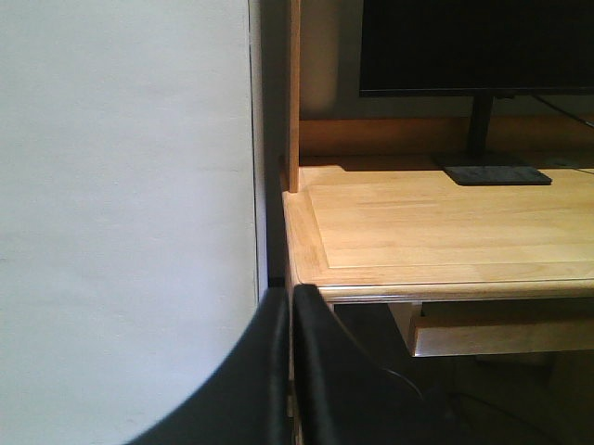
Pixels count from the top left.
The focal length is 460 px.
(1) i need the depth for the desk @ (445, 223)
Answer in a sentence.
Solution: It's about 689 mm away.
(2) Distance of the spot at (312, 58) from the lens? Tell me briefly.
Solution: Roughly 989 mm from the viewpoint.
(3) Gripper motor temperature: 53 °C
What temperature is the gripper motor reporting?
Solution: The gripper motor is reporting 53 °C.
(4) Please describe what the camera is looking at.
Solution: A light wooden desk with a black monitor on it stands on the right, and the area under the desk is dark. A large plain white surface fills the left side. Dark, blurry pointed shapes rise from the bottom edge in the middle, probably part of the gripper.
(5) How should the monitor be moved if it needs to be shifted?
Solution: Hold it by its stand or frame, avoid pressing on the screen, and watch the cable.
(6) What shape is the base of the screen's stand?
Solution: Flat and roughly rectangular
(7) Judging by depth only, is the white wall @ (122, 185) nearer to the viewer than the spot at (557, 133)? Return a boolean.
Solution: True
